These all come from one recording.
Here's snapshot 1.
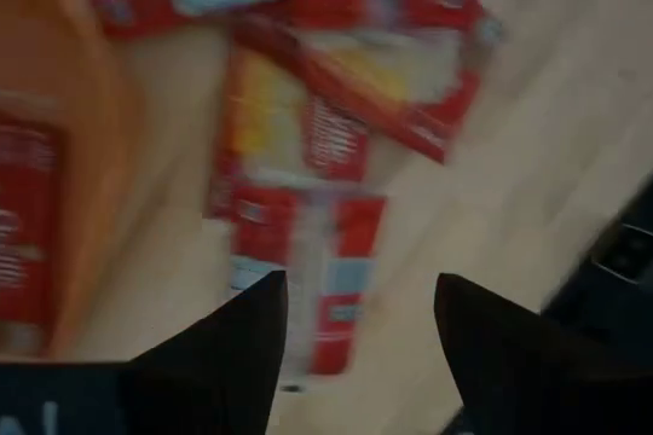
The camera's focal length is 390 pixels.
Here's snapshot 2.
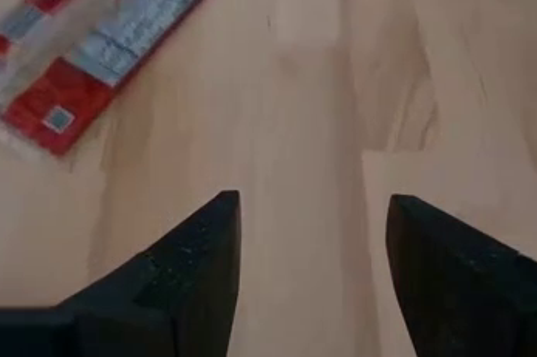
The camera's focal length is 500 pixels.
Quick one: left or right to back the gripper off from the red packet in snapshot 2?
right
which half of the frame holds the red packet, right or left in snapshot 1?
left
